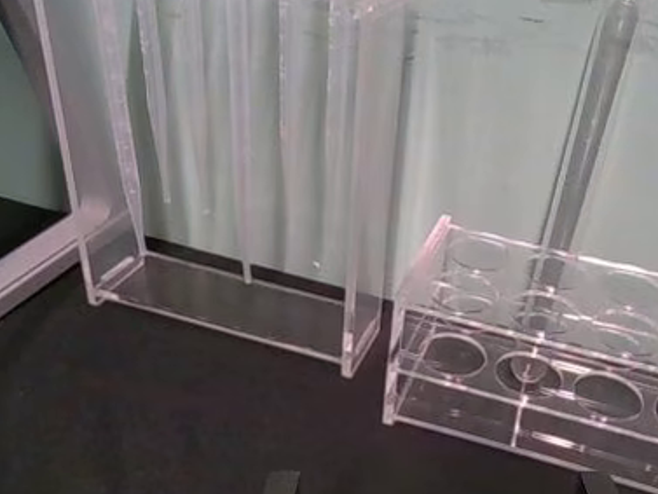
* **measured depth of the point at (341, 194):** 0.379 metres
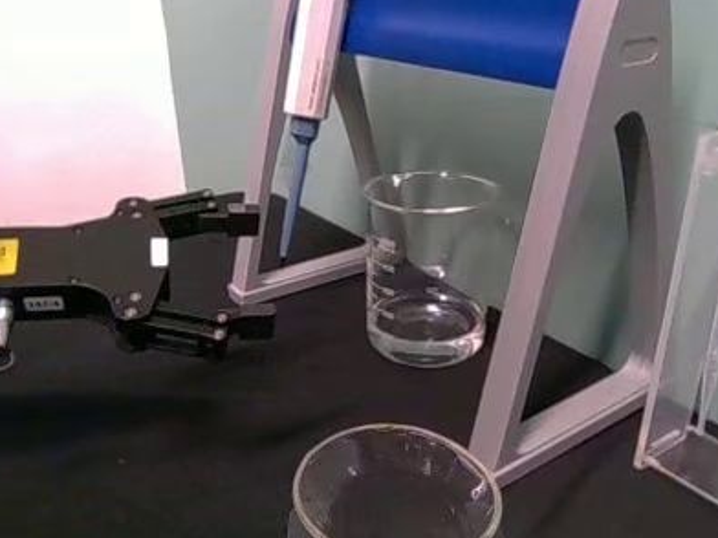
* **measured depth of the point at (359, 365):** 0.502 metres
